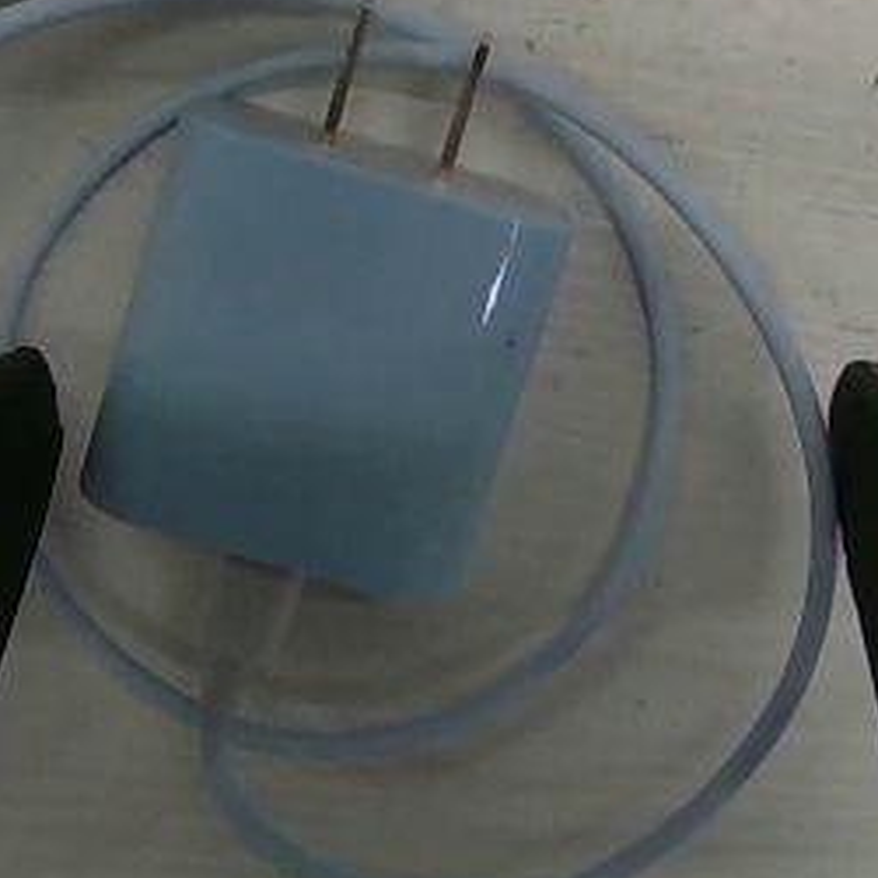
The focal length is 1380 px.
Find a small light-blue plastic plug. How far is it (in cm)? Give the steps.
Position in the image: (337, 302)
Edge pixels: (135, 297), (517, 413)
Span in pixels = √((517 - 135)² + (413 - 297)²) = 399 px
Real span ≈ 4.0 cm
Distance from the camera = focal length · real span / span in pixels = 1380 · 4.0 / 399 = 13.8 cm
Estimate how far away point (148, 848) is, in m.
0.175
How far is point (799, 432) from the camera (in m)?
0.168
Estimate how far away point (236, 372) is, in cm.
13.7
